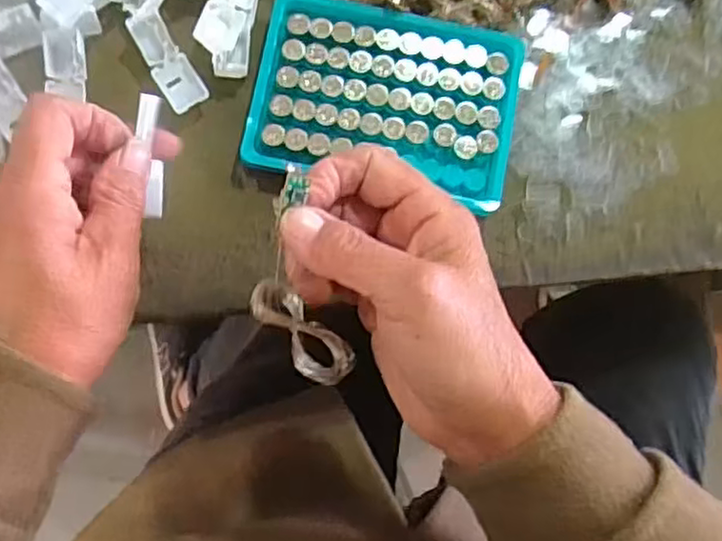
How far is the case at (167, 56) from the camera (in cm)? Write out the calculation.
Edge pixels: (134, 14), (193, 107)
Real span ≈ 5.6 cm
Span in pixels = sqrt((193 - 134)^2 + (107 - 14)^2) = 110 px
Focal length ≈ 680 px
Depth = focal length * real span / span in pixels = 680 * 5.6 / 110 = 34.6 cm
